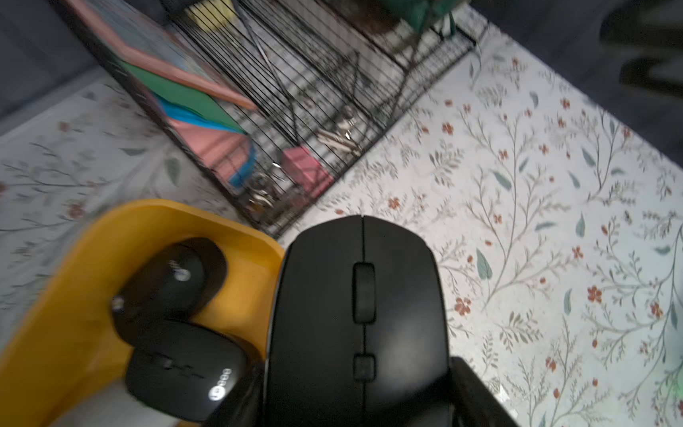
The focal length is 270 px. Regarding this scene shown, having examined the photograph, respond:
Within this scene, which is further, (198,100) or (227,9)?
(227,9)

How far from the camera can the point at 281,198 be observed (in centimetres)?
28.7

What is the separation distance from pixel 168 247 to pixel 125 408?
110 millimetres

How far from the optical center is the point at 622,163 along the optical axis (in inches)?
13.92

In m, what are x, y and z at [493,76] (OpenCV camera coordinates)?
(0.221, -0.185, 0.380)

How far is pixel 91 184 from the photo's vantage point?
280mm

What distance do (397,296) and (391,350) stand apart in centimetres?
1.4

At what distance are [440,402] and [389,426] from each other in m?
0.015

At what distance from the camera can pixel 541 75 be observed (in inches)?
15.42

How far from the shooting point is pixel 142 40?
0.744 feet

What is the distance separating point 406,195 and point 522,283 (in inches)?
6.18

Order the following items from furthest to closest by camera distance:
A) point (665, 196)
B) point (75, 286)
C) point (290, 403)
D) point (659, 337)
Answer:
point (665, 196)
point (659, 337)
point (75, 286)
point (290, 403)

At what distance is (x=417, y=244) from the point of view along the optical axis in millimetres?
86

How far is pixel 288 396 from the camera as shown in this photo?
0.223 feet

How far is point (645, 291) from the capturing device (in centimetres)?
29.6

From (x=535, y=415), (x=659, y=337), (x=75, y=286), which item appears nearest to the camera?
(x=75, y=286)

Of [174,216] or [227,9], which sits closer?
[174,216]

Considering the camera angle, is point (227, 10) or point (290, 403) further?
point (227, 10)

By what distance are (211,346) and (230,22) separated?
0.362 metres

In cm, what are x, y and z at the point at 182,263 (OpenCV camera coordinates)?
(-13.3, 3.9, 22.9)

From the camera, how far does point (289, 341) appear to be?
72 millimetres

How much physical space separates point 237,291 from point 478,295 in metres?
0.246

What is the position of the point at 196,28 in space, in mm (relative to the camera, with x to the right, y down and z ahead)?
(-180, -216, 347)
